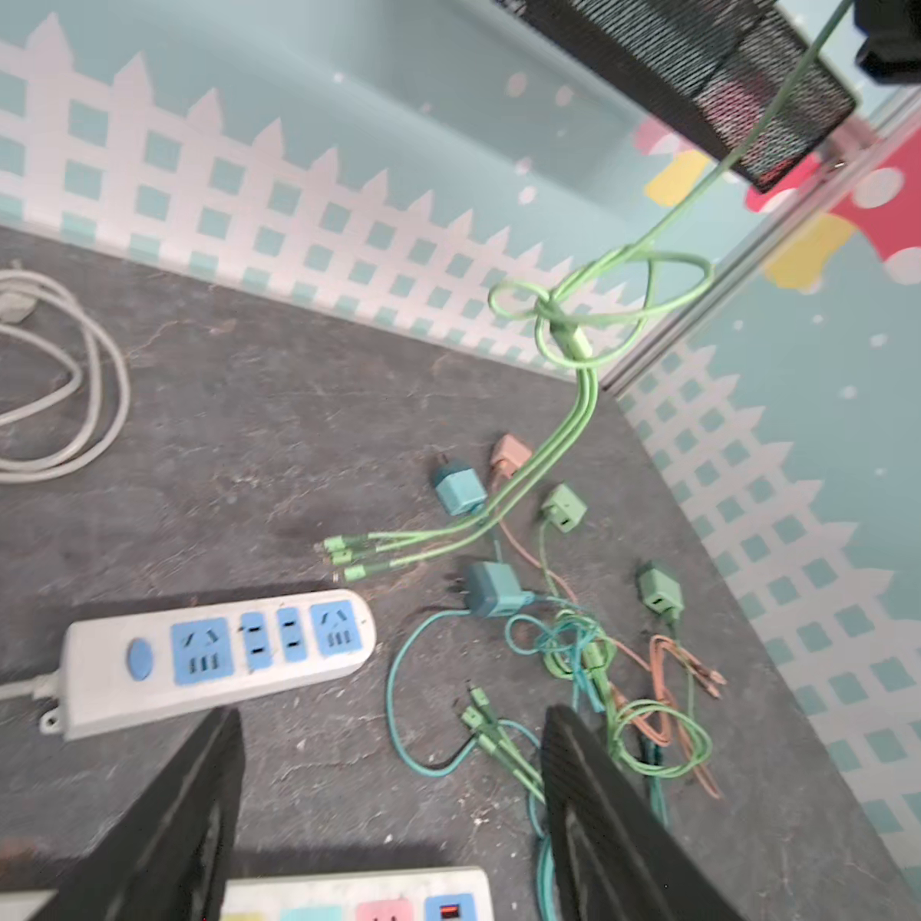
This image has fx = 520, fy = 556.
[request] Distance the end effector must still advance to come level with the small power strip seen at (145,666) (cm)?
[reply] 14.4 cm
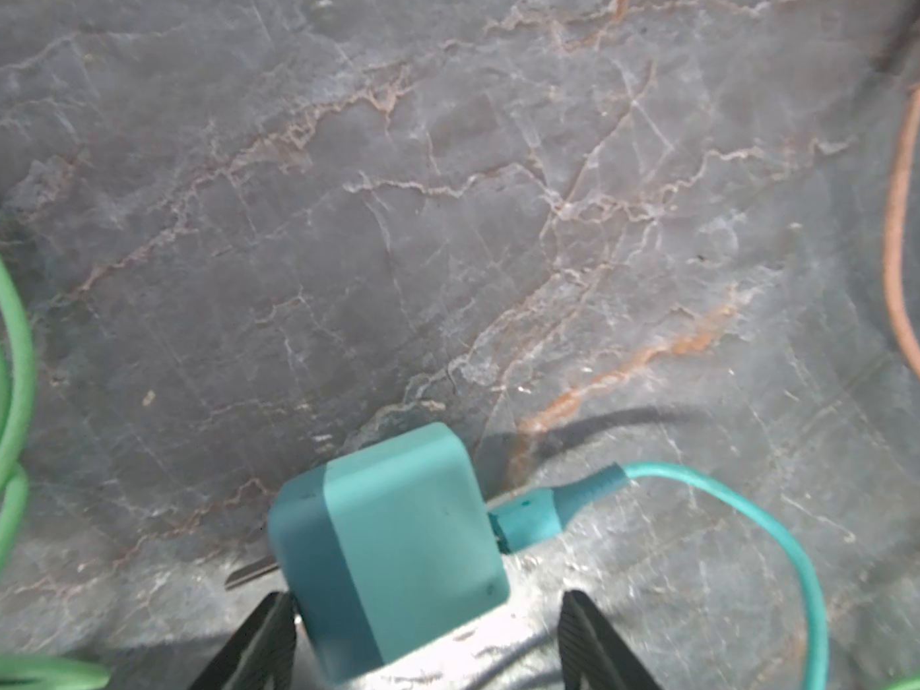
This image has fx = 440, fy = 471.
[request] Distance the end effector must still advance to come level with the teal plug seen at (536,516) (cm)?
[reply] 2.0 cm
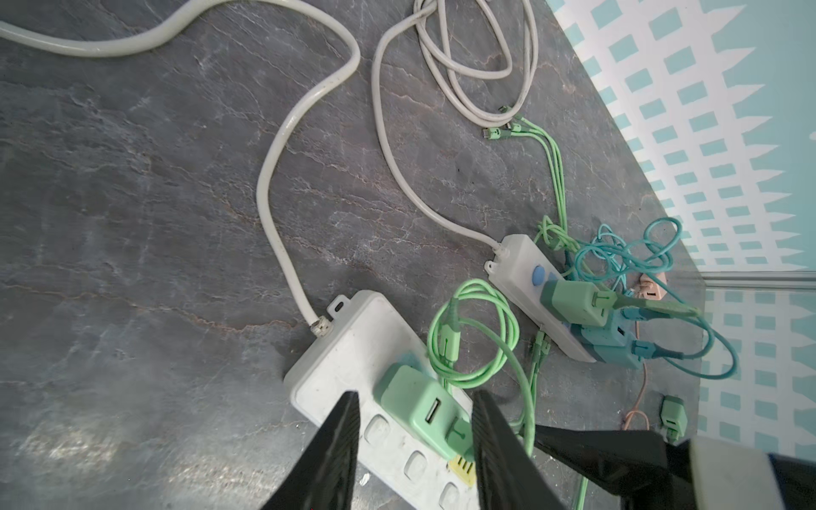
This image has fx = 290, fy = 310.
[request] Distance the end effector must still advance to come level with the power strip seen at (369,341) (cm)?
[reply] 7.8 cm
